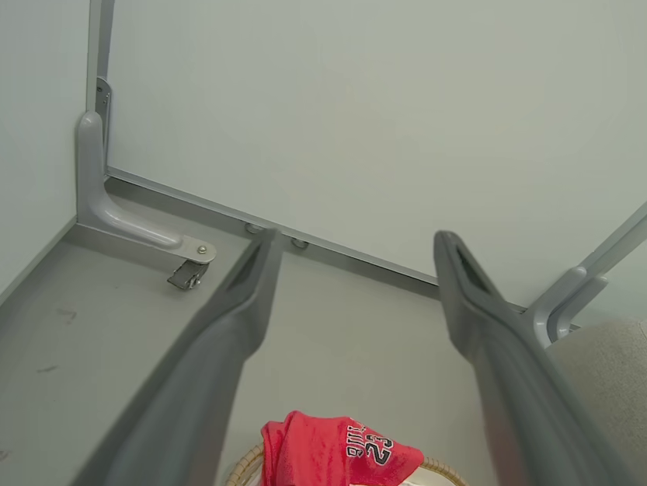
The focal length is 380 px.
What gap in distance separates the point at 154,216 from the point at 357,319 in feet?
1.45

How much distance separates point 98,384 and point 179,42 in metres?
0.48

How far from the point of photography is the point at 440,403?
2.245 ft

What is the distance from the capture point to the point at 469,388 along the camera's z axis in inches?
28.69

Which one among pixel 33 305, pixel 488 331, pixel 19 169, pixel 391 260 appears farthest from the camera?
pixel 391 260

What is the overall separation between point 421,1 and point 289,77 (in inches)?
8.35

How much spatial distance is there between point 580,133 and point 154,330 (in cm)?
75.0

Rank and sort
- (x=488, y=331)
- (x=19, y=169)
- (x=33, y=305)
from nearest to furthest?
(x=488, y=331), (x=19, y=169), (x=33, y=305)

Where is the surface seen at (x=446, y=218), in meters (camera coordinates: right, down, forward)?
(0.235, -0.048, 0.711)

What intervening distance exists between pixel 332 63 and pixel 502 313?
0.54 meters

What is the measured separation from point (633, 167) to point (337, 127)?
20.92 inches

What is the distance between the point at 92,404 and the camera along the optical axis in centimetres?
49.4

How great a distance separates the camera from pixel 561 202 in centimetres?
67.6

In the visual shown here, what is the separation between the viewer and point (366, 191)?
0.68m

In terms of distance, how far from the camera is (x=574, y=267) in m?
0.78

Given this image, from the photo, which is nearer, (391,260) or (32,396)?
(32,396)

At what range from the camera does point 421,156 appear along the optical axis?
2.065 ft

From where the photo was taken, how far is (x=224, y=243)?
2.506 ft

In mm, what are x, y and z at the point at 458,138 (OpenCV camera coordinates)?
(224, -174, 605)

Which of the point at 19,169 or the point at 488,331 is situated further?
the point at 19,169

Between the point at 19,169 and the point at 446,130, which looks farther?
the point at 446,130

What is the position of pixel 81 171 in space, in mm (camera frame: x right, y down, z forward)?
(-328, -98, 520)

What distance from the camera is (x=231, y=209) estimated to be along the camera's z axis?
0.72 meters
